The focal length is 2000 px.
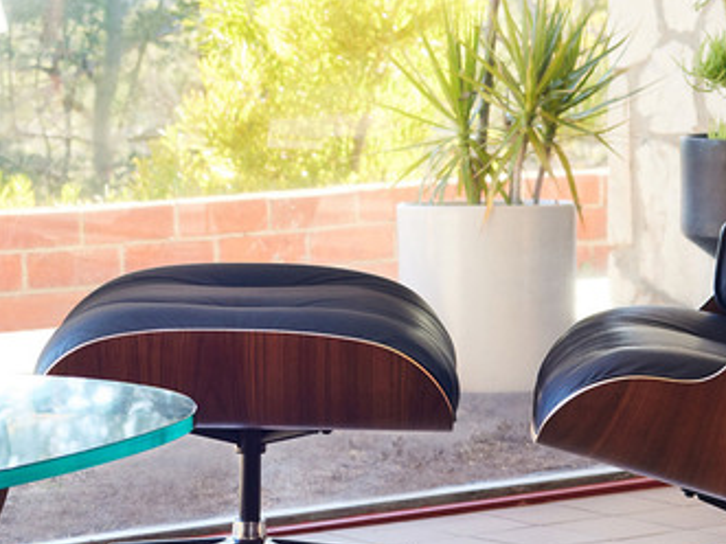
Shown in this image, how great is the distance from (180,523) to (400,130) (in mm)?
814

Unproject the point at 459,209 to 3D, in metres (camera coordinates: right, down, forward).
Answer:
(0.18, -0.12, 3.71)

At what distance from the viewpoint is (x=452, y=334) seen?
3.72 metres

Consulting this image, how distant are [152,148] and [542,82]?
752 millimetres

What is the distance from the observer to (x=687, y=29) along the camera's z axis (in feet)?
13.2

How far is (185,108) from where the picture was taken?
354 cm

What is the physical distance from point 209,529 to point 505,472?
66 cm

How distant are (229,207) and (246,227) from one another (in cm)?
5

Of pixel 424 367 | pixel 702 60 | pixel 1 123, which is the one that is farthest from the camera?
pixel 702 60

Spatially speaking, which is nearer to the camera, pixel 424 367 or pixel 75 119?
pixel 424 367

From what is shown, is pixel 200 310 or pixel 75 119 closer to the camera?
pixel 200 310

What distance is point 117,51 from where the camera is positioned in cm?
349

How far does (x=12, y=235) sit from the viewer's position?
343cm

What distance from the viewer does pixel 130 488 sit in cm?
356

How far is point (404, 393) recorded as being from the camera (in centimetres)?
276

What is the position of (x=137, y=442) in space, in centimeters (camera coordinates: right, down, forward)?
(-22, 16, 195)

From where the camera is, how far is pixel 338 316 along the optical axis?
283cm

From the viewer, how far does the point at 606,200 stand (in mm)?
3891

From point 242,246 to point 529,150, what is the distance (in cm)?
58

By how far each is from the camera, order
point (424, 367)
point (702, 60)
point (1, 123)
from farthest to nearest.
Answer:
point (702, 60) > point (1, 123) > point (424, 367)

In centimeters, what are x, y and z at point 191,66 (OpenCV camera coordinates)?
(-30, -36, 353)

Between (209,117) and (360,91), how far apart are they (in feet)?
0.93
